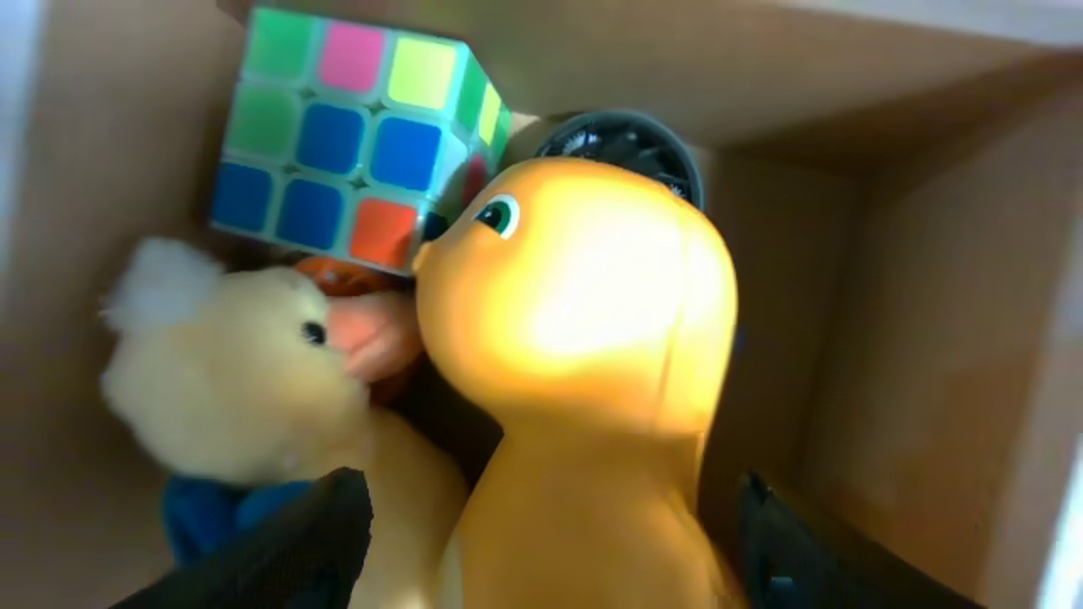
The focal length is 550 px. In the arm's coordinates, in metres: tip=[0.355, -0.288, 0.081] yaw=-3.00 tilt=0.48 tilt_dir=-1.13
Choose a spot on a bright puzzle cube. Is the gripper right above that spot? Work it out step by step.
Bright puzzle cube: at (354, 144)
Going straight down, the gripper lands at: (545, 487)
Offset right in the image ≈ -0.050 m
Offset up in the image ≈ 0.071 m
Image right, in the arm's axes = (cos(yaw), sin(yaw)) = (cos(-3.00), sin(-3.00)) = (-0.990, -0.141)
Image up, in the arm's axes = (-sin(yaw), cos(yaw)) = (0.141, -0.990)
Move = offset right · image right + offset up · image up = -0.050 · (-0.990, -0.141) + 0.071 · (0.141, -0.990) = (0.060, -0.063) m
Target = tip + move = (0.355, -0.288) + (0.060, -0.063) = (0.415, -0.351) m
Length of the move = √(0.060² + (-0.063)²) = 0.087 m
Lined up (within 0.02 m)? 0.087 ≥ 0.02, so no
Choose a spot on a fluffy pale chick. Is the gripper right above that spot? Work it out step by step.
Fluffy pale chick: at (229, 373)
Going straight down, the gripper lands at: (545, 487)
Offset right in the image ≈ -0.071 m
Offset up in the image ≈ 0.017 m
Image right, in the arm's axes = (cos(yaw), sin(yaw)) = (cos(-3.00), sin(-3.00)) = (-0.990, -0.141)
Image up, in the arm's axes = (-sin(yaw), cos(yaw)) = (0.141, -0.990)
Move = offset right · image right + offset up · image up = -0.071 · (-0.990, -0.141) + 0.017 · (0.141, -0.990) = (0.073, -0.007) m
Target = tip + move = (0.355, -0.288) + (0.073, -0.007) = (0.428, -0.295) m
Length of the move = √(0.073² + (-0.007)²) = 0.073 m
Lined up (within 0.02 m)? 0.073 ≥ 0.02, so no
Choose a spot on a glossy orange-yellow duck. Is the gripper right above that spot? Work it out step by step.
Glossy orange-yellow duck: at (591, 339)
Going straight down, the gripper lands at: (545, 487)
Offset right in the image ≈ 0.008 m
Offset up in the image ≈ 0.027 m
Image right, in the arm's axes = (cos(yaw), sin(yaw)) = (cos(-3.00), sin(-3.00)) = (-0.990, -0.141)
Image up, in the arm's axes = (-sin(yaw), cos(yaw)) = (0.141, -0.990)
Move = offset right · image right + offset up · image up = 0.008 · (-0.990, -0.141) + 0.027 · (0.141, -0.990) = (-0.004, -0.028) m
Target = tip + move = (0.355, -0.288) + (-0.004, -0.028) = (0.351, -0.316) m
Length of the move = √((-0.004)² + (-0.028)²) = 0.028 m
Lined up (within 0.02 m)? 0.028 ≥ 0.02, so no
